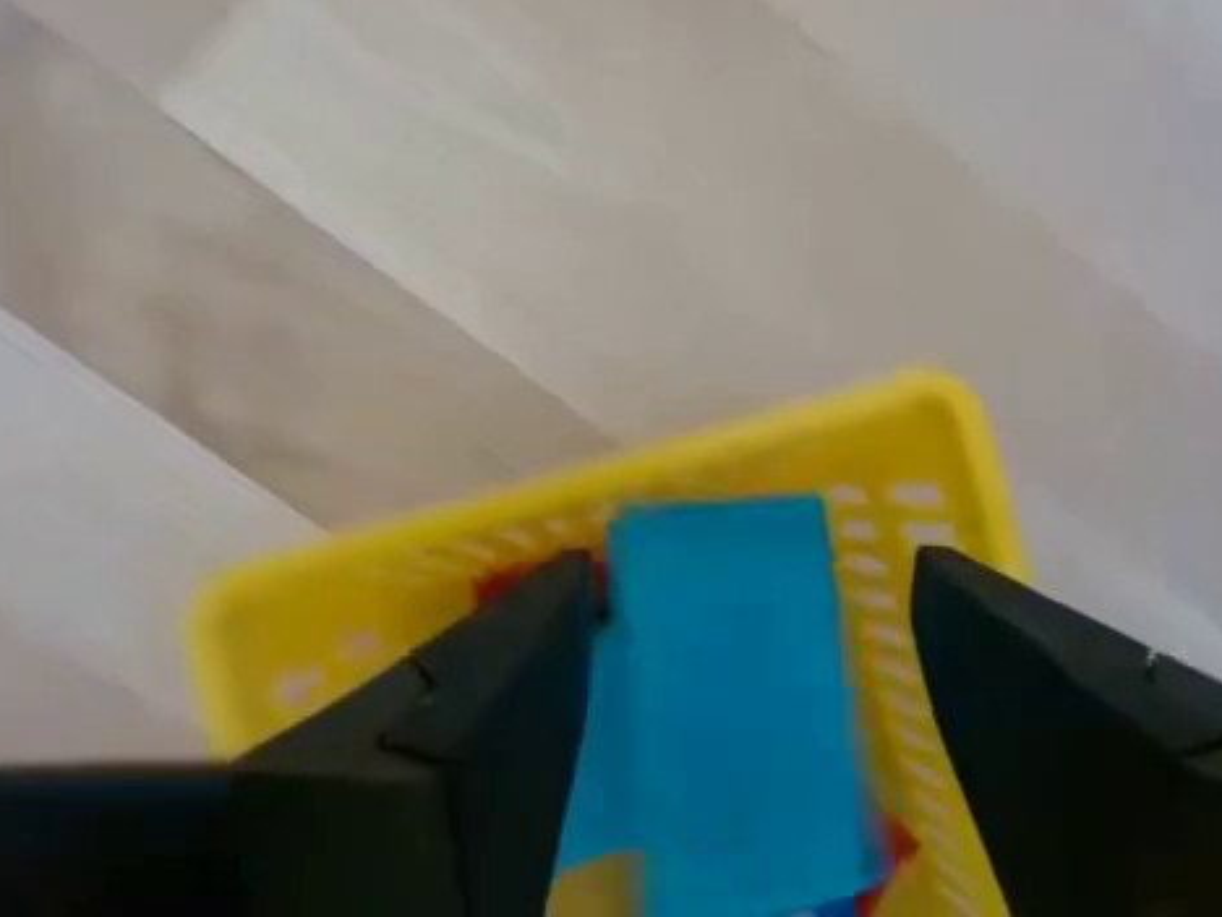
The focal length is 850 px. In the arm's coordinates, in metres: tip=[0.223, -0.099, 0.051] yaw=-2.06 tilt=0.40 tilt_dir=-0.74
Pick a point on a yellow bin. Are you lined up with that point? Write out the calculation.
Yellow bin: at (904, 500)
Going straight down, the gripper lands at: (746, 575)
Error right in the picture ≈ 0.027 m
Error up in the picture ≈ 0.010 m
Picture right, in the arm's axes = (cos(yaw), sin(yaw)) = (cos(-2.06), sin(-2.06)) = (-0.470, -0.883)
Picture up, in the arm's axes = (-sin(yaw), cos(yaw)) = (0.883, -0.470)
Move = error right × picture right + error up × picture up = 0.027 × (-0.470, -0.883) + 0.010 × (0.883, -0.470) = (-0.004, -0.029) m
Goal = tip + move = (0.223, -0.099) + (-0.004, -0.029) = (0.219, -0.128) m
Length of the move = √((-0.004)² + (-0.029)²) = 0.029 m
Lined up (within 0.02 m)? 0.029 ≥ 0.02, so no
